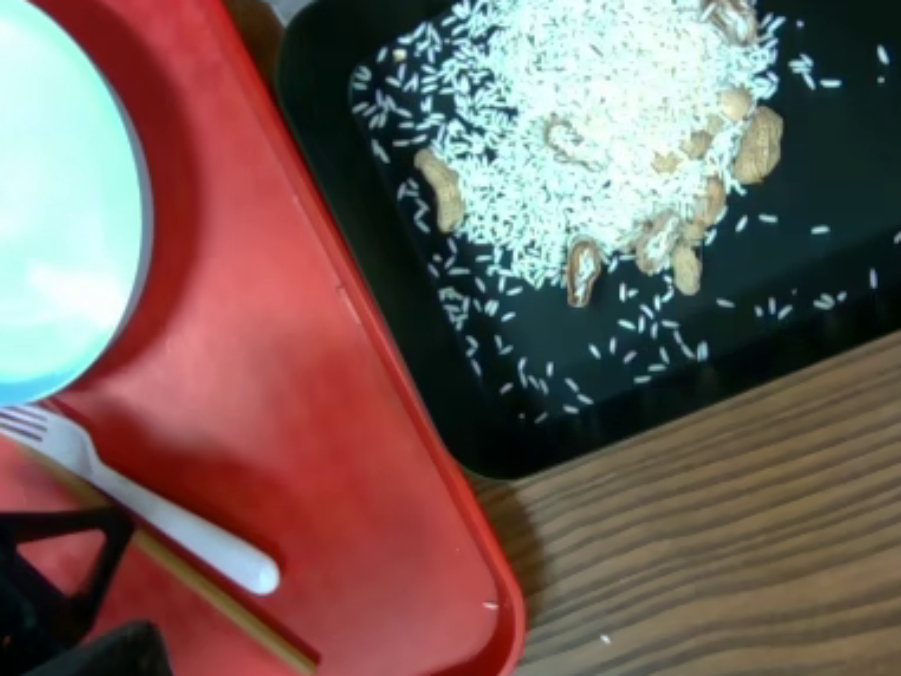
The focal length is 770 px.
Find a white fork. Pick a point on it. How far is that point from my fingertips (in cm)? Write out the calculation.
Where the fingertips would meet: pixel (534, 660), depth ≈ 9.5 cm
White fork: pixel (31, 426), depth ≈ 36.8 cm
Forward = object depth − fingertip depth = 36.8 − 9.5 = 27.3 cm
Right of the fingertips ≈ -24.4 cm
Down from the fingertips ≈ -1.2 cm
Straight-line distance = √(forward² + right² + down²) = √(27.3² + (-24.4)² + (-1.2)²) = 36.6 cm
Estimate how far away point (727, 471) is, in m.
0.310
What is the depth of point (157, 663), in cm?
9.2
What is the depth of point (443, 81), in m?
0.301
